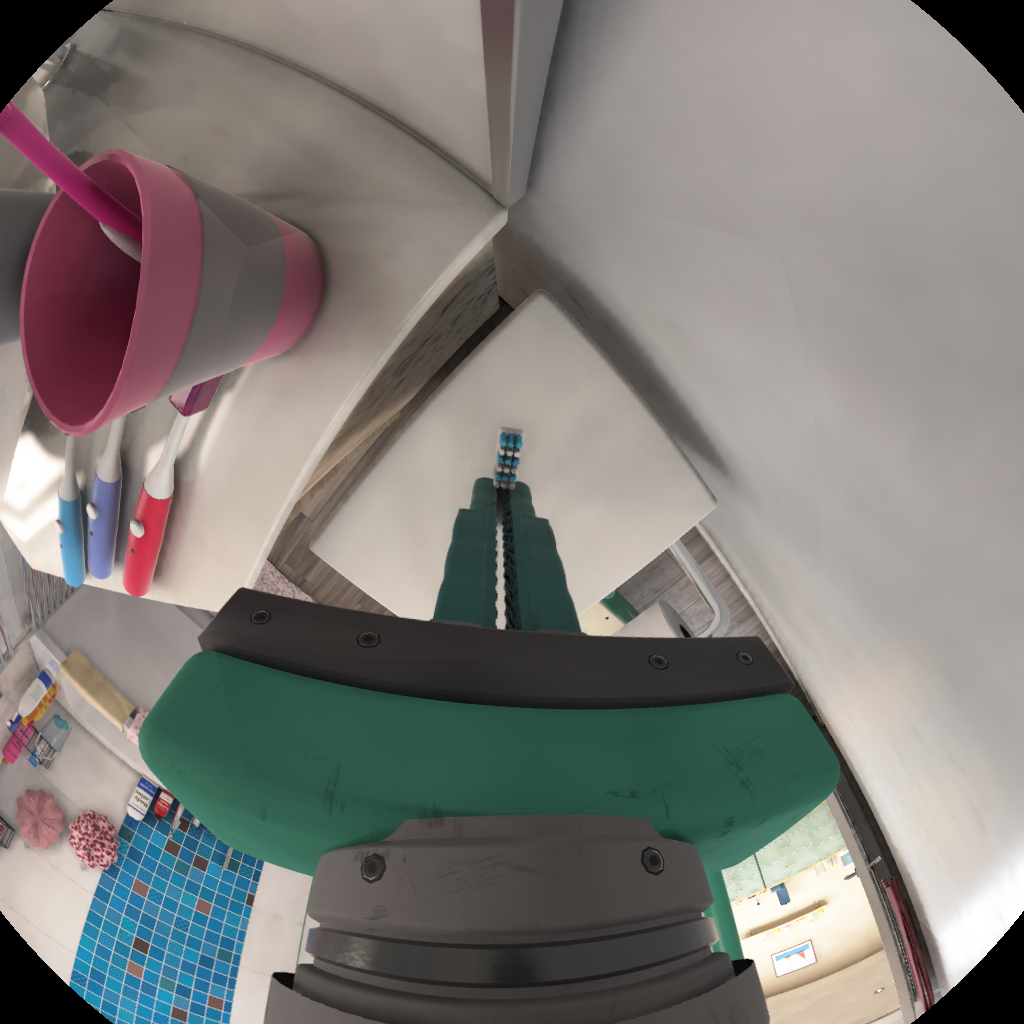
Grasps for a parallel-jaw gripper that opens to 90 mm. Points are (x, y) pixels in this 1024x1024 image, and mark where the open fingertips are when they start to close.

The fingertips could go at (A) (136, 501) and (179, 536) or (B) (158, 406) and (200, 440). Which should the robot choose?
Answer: A

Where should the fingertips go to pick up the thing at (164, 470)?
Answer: [[136, 495], [183, 538]]

